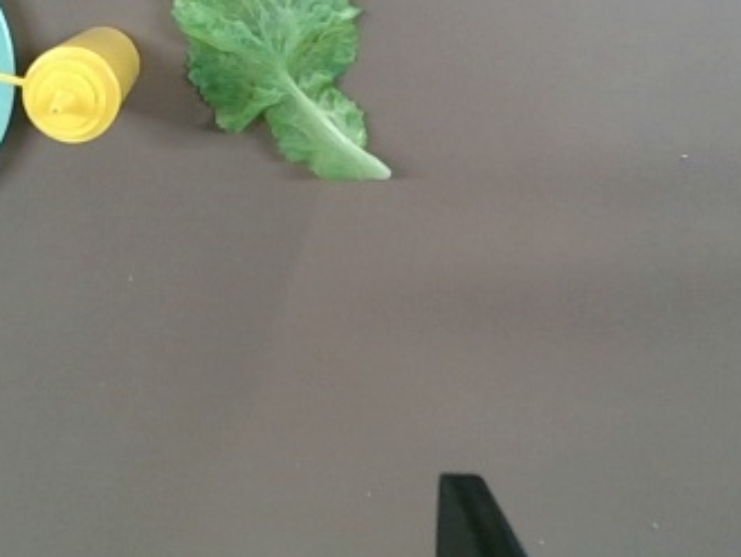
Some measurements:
The left/right displacement of the green lettuce leaf relative to the tool tip is 2.6 centimeters right.
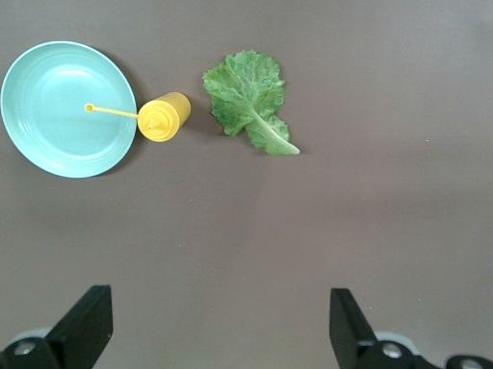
The left/right displacement of the yellow squeeze bottle relative to the tool tip is 8.3 centimeters left.
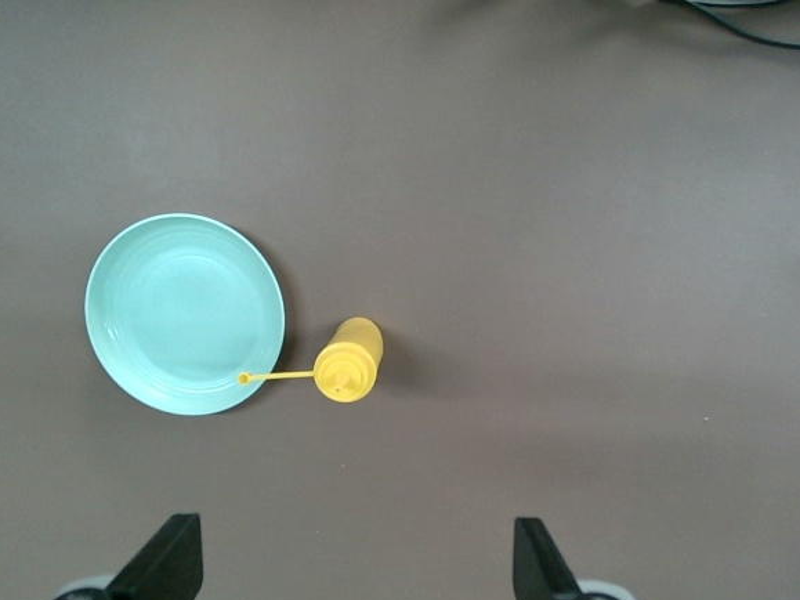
The left/right displacement of the yellow squeeze bottle @ 346,367 relative to the tool tip is 2.5 centimeters left.
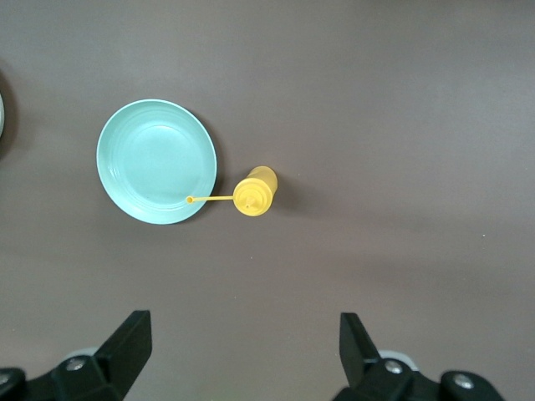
The left/right displacement of the mint-green plate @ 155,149 relative to the tool tip is 17.3 centimeters left.
